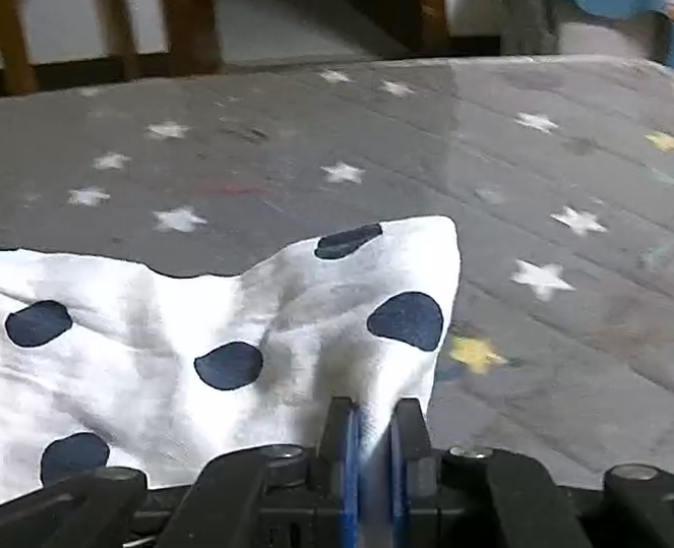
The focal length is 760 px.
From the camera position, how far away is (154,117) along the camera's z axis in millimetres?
531

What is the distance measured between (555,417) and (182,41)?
7.308 feet

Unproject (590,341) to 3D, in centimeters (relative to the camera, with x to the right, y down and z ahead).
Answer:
(10.5, 2.9, 30.1)

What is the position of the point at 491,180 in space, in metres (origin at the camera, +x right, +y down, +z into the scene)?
(0.086, -0.052, 0.415)

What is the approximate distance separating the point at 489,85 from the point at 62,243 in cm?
31.4

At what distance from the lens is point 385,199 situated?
16.03 inches

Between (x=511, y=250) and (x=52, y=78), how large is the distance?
7.720ft

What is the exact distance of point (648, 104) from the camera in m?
0.485

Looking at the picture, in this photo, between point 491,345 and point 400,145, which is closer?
point 491,345

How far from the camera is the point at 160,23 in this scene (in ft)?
7.363

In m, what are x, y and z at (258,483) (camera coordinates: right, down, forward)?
(-0.010, 0.027, 0.094)

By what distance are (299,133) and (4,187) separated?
200 millimetres

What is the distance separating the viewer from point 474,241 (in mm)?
368

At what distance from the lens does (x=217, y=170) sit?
1.481 feet

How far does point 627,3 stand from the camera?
1.232m

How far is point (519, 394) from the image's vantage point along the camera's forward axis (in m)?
0.281

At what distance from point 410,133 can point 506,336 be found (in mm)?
202

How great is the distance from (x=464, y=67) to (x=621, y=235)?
9.69 inches

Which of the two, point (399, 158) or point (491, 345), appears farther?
point (399, 158)

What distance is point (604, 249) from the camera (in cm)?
35.2
